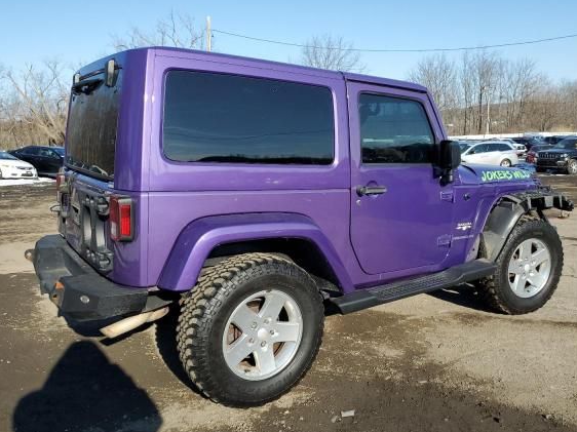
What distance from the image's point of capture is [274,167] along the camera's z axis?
3256mm

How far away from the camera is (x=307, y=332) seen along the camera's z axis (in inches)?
131

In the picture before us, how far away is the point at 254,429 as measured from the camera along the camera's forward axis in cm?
294

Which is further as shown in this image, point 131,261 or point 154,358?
point 154,358

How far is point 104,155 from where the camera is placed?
3246 mm

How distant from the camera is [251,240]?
325cm

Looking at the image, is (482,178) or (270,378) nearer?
(270,378)

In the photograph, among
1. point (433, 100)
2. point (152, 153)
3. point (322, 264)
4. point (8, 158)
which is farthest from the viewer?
point (8, 158)

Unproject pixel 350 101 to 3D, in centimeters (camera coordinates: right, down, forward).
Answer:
(44, -82, 364)

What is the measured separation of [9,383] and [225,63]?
2.57 m

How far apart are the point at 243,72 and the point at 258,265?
1.19 meters

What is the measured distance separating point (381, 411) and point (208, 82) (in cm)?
225

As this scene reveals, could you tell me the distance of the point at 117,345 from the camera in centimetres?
413

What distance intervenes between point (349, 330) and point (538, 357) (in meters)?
1.49

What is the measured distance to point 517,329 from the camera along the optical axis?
174 inches

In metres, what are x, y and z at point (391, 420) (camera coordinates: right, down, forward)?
(0.61, 1.21, 3.02)

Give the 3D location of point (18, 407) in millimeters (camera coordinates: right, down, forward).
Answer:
(-1657, 1181, 3163)

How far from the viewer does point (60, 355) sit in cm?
394

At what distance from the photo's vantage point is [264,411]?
3.14 m

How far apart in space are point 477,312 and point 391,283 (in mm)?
1417

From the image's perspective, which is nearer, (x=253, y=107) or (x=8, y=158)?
(x=253, y=107)

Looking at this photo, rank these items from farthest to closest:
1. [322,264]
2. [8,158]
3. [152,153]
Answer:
[8,158], [322,264], [152,153]

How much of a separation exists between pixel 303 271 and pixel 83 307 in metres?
1.31
